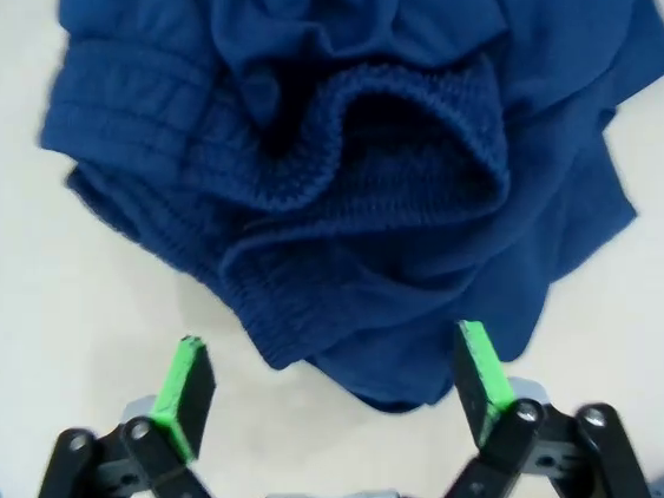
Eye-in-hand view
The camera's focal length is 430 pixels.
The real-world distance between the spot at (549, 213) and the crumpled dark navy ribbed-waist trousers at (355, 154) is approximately 8.2 cm.
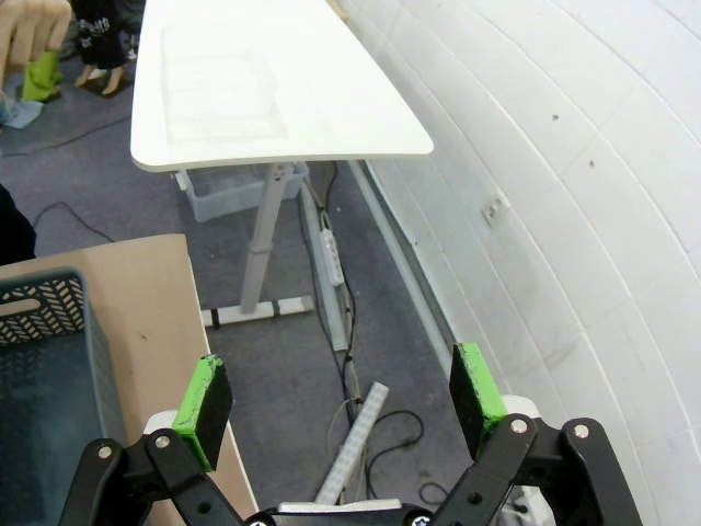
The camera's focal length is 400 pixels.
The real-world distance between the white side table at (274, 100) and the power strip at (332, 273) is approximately 94.3 cm.
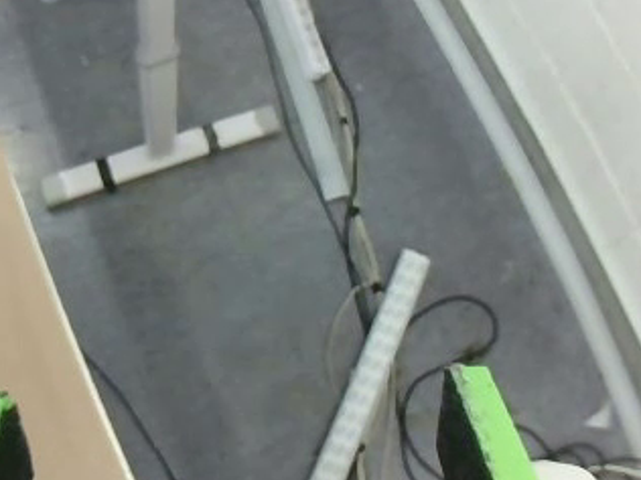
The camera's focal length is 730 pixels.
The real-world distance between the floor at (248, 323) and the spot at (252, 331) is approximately 1.8 cm.
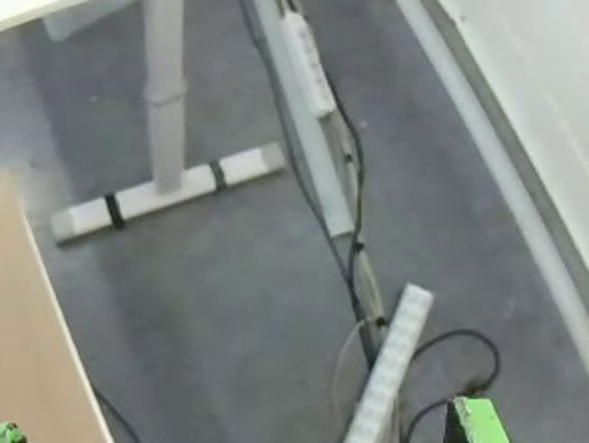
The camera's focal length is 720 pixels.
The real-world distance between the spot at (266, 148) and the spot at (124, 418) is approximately 63.9 cm.
